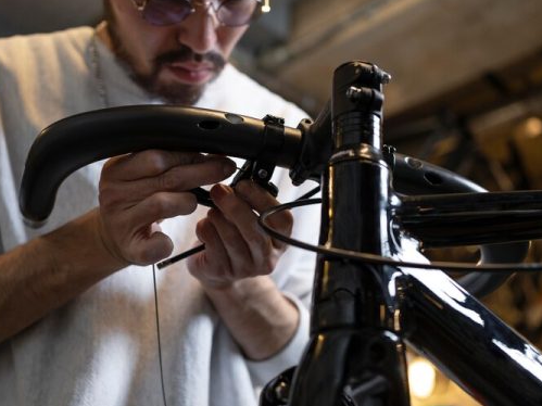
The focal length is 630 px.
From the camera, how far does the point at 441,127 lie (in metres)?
2.38

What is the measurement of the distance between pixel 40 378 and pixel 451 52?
1.80 meters

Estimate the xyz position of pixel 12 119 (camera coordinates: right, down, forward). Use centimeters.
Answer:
(-27, -9, 64)

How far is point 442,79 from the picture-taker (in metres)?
2.17

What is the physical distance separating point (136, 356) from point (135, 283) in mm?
67

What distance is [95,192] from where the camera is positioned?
2.06 ft

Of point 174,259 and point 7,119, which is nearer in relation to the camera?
point 174,259

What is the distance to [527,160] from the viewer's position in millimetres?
2736

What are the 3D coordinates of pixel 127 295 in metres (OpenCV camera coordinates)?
(-0.13, 0.09, 0.58)

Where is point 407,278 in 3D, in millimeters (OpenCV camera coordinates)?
(62, 34, 283)

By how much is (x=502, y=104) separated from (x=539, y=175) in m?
0.63

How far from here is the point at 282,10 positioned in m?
2.12

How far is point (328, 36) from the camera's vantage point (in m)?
2.01

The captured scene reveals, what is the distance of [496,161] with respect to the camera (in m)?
2.69

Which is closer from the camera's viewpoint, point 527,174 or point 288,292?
point 288,292

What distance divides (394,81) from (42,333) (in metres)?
1.85

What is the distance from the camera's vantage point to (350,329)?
253mm

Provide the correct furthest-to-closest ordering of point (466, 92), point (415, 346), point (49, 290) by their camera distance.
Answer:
point (466, 92) → point (49, 290) → point (415, 346)

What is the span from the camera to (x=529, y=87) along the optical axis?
89.5 inches

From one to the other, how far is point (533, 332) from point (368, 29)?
4.36 ft

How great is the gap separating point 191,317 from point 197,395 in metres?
0.07

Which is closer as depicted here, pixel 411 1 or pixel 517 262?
pixel 517 262

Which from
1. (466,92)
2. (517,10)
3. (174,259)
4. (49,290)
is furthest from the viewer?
(466,92)
